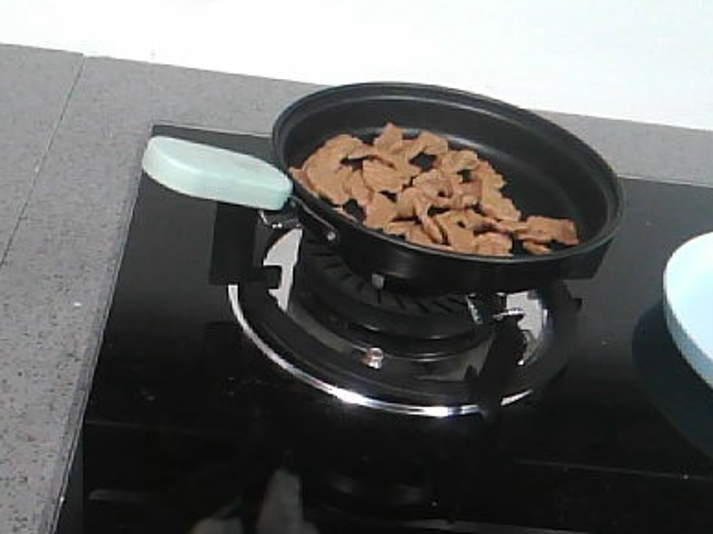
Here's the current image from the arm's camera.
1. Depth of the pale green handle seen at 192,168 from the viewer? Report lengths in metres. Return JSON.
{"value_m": 0.323}
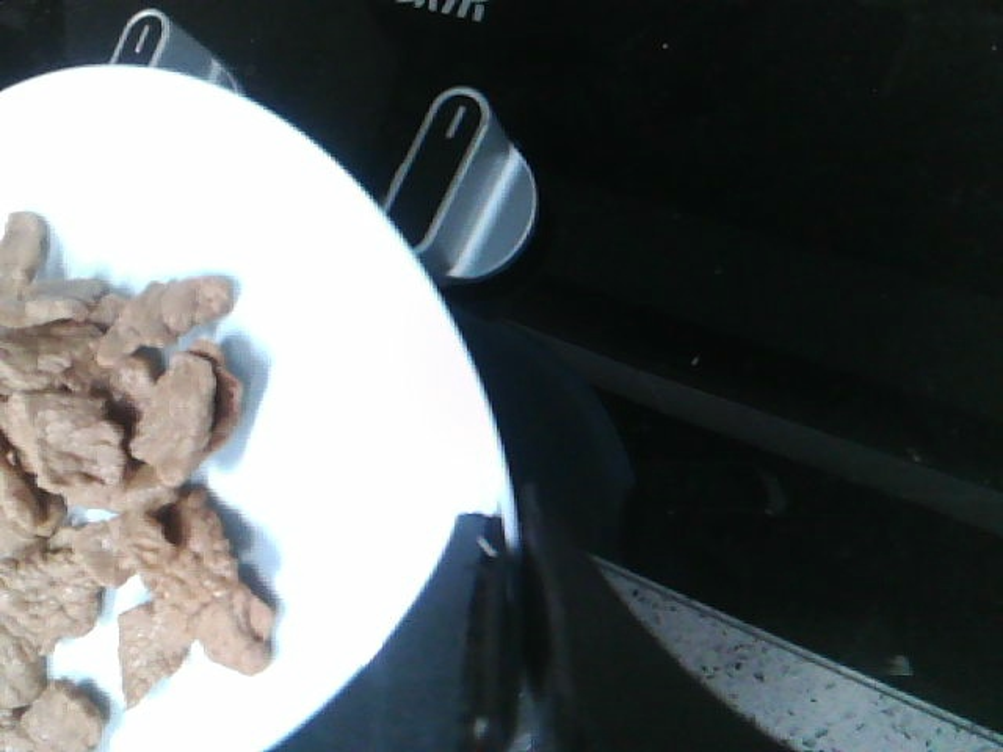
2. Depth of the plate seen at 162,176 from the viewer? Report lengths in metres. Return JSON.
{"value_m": 0.143}
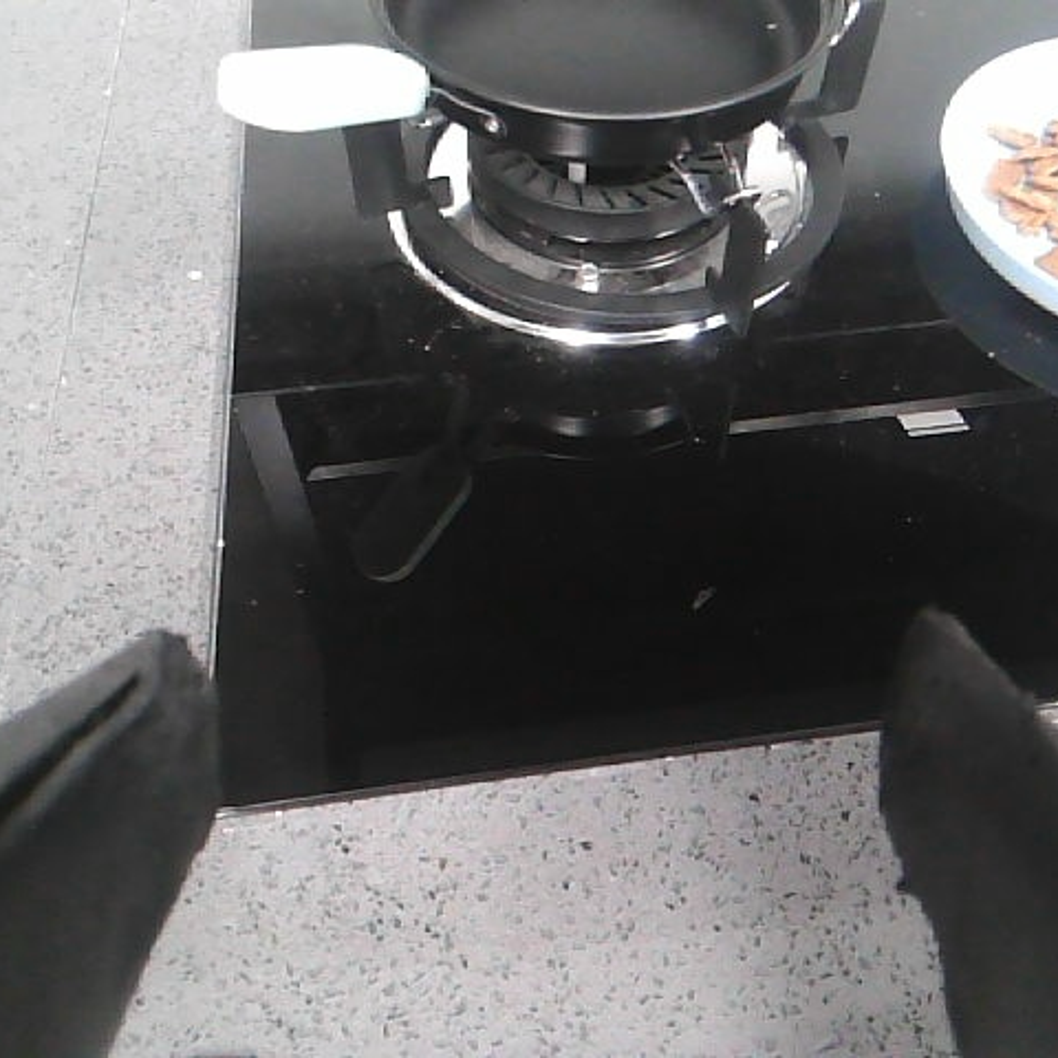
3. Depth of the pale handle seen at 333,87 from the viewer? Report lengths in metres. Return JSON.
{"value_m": 0.293}
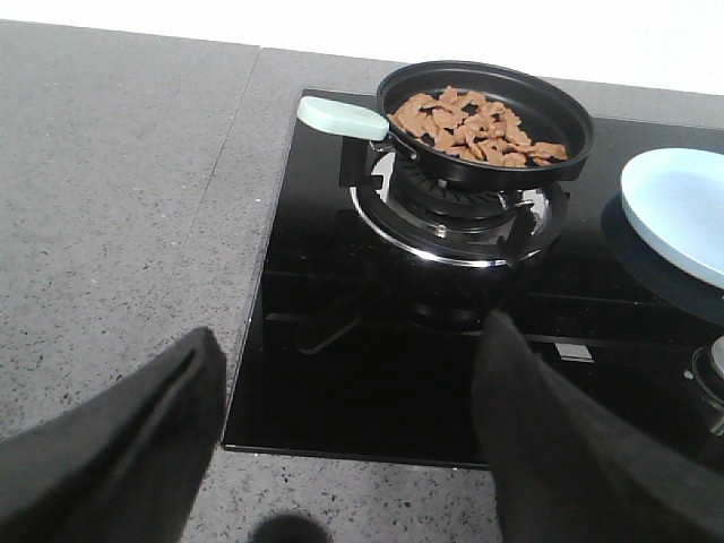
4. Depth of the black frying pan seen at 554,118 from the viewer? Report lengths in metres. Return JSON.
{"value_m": 0.450}
